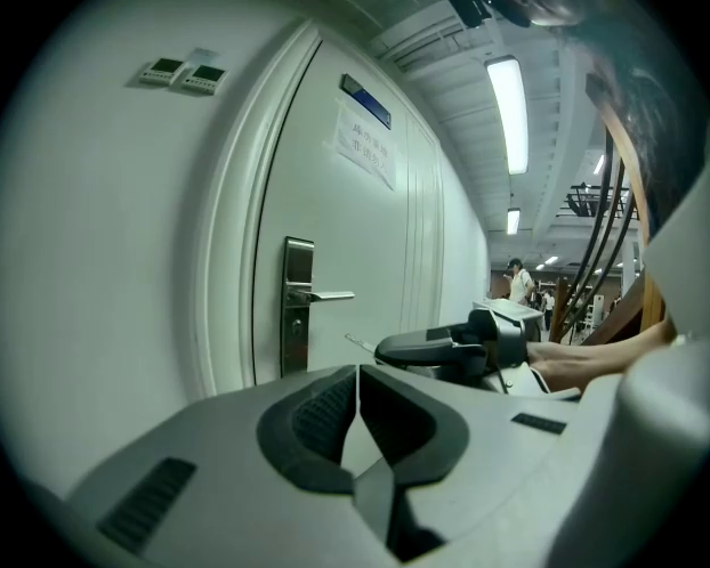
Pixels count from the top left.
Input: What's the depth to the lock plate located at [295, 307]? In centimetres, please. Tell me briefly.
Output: Its depth is about 37.4 centimeters.
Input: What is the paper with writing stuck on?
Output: The paper is stuck on the door.
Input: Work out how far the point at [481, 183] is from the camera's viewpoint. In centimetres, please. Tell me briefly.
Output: It's 191.8 centimeters away.
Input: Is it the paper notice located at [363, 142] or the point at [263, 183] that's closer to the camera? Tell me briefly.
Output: the point at [263, 183]
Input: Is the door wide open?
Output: No, it's closed.
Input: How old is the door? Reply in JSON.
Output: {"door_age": null, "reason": "can't tell from the photo"}
